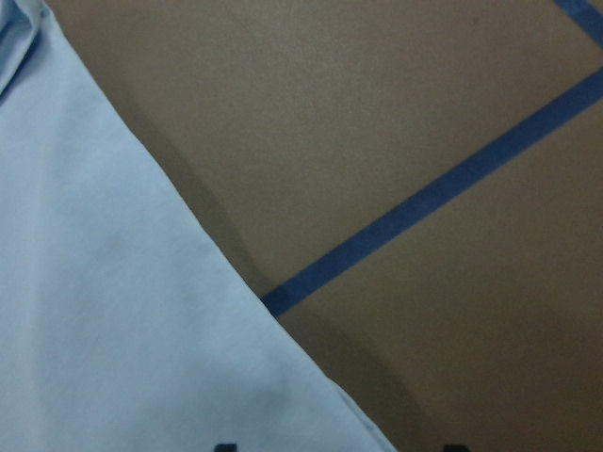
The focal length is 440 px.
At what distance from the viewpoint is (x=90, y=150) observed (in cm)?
20.1

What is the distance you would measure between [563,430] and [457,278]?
0.061 m

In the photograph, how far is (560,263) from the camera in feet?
0.522

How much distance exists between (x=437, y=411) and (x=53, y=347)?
15.6 cm

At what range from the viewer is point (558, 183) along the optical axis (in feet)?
0.541

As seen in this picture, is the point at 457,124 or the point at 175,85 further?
the point at 175,85

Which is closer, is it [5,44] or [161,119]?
[161,119]

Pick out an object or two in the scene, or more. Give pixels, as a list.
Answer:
- cloth (338, 448)

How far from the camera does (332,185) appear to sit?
180 mm

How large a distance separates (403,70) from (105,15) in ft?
0.496

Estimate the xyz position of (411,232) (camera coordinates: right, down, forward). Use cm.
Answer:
(4.2, 0.3, 17.1)

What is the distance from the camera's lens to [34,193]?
7.93 inches

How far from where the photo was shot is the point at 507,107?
0.174m

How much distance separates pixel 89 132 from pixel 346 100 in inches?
4.69

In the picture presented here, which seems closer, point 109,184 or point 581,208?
point 581,208

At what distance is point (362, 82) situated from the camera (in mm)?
187

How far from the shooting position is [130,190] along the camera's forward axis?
193mm

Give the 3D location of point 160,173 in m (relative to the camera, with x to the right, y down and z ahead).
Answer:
(-0.062, -0.022, 0.191)
